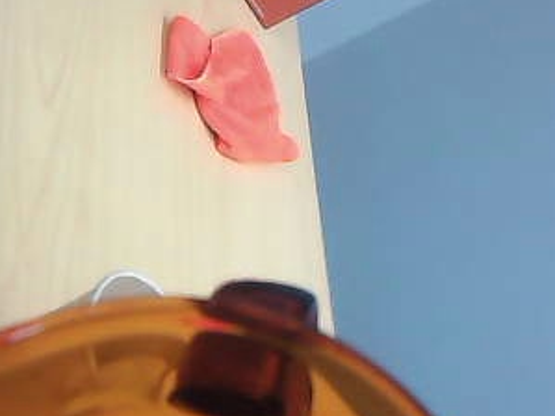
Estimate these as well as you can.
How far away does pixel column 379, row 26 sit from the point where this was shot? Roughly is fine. The depth is 2.5 m.
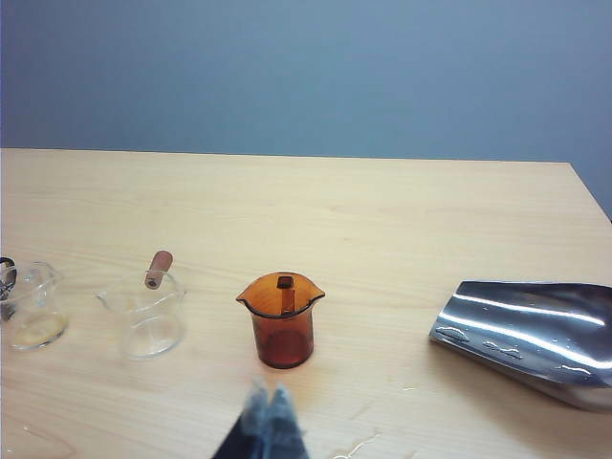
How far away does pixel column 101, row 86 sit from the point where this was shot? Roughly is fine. The depth is 0.8 m.
